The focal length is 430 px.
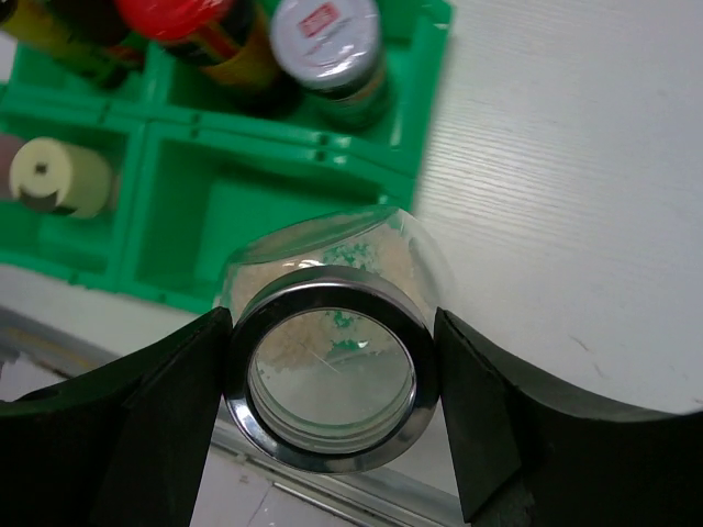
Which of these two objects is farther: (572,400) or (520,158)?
(520,158)

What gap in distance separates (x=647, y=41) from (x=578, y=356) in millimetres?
224

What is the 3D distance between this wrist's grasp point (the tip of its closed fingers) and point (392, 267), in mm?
34

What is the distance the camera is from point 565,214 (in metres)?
0.307

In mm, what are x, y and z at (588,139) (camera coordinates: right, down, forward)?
(168, -92, 302)

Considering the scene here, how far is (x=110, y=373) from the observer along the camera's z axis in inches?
3.45

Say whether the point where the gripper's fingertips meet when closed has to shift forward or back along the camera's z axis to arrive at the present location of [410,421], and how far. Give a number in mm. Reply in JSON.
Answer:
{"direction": "back", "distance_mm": 20}

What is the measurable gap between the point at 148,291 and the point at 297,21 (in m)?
0.194

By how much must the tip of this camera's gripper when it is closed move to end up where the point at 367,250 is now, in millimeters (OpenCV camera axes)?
(12, -24, 18)

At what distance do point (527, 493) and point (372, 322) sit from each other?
73 millimetres

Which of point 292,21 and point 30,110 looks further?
point 30,110

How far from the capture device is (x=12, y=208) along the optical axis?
0.368 meters

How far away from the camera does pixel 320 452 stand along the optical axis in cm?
13.0

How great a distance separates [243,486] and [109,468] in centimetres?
32.7

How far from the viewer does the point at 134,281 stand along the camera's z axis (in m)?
0.291

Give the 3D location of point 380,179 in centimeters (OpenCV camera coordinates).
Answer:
(1.9, -5.8, 27.8)

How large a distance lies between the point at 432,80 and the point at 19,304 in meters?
0.423

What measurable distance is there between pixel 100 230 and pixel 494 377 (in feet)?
1.296

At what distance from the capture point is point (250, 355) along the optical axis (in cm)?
12.9

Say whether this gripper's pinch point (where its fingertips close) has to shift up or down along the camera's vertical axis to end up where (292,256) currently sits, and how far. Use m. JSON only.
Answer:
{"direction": "up", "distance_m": 0.022}

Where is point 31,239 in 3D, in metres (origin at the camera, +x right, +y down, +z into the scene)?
(-0.291, -0.027, 0.386)

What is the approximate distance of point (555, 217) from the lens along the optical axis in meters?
0.308

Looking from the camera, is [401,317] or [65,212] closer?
[401,317]

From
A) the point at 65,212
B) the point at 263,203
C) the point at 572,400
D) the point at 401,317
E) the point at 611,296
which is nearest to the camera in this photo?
the point at 572,400

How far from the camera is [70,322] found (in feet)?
1.296

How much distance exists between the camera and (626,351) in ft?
0.985

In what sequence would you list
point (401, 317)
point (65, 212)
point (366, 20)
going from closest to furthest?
point (401, 317) → point (366, 20) → point (65, 212)
